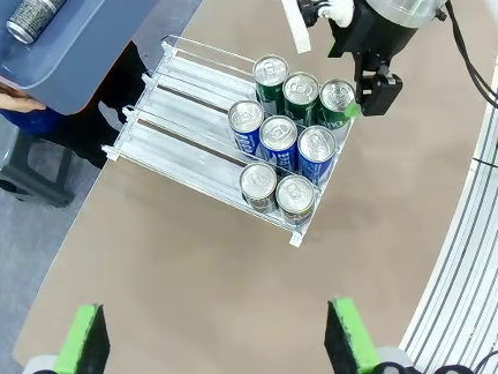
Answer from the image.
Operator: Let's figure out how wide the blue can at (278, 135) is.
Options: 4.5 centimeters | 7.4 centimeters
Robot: 4.5 centimeters
